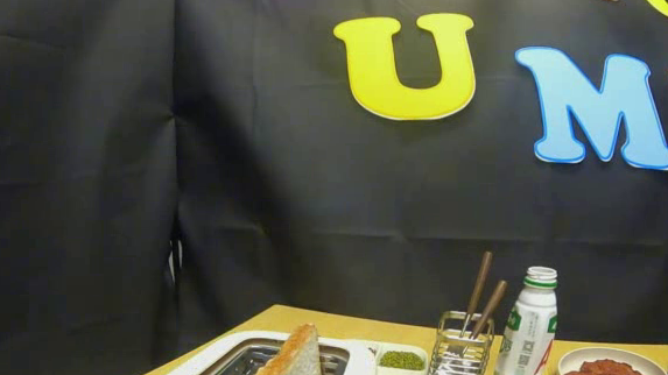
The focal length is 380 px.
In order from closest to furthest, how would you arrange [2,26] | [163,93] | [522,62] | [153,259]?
1. [2,26]
2. [522,62]
3. [153,259]
4. [163,93]

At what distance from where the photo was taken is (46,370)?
19.26 inches

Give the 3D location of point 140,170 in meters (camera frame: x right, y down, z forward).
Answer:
(-0.437, -0.059, 0.784)

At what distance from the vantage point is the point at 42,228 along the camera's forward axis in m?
0.549

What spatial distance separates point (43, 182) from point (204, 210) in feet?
1.296

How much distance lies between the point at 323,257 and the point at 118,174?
498mm

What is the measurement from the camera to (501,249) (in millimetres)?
693

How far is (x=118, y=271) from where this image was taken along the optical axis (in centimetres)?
69.9

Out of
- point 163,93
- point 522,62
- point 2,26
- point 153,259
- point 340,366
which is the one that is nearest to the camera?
point 340,366

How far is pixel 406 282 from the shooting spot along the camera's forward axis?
74.0 cm

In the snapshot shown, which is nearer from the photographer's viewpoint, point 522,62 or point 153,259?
point 522,62

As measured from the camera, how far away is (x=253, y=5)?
899 millimetres

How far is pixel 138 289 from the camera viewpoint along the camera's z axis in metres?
0.740

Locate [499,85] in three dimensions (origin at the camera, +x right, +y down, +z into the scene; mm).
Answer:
(368, -265, 727)

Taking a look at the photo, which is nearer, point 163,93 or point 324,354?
point 324,354

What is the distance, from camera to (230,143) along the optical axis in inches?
33.61

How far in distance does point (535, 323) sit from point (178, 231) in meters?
0.818

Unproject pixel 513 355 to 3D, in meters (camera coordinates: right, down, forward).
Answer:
(0.219, 0.199, 0.351)

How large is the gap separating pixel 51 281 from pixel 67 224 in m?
0.137

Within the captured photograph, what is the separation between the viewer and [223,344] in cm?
24.7

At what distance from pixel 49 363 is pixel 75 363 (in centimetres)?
6.4

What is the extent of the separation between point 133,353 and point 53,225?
1.326ft
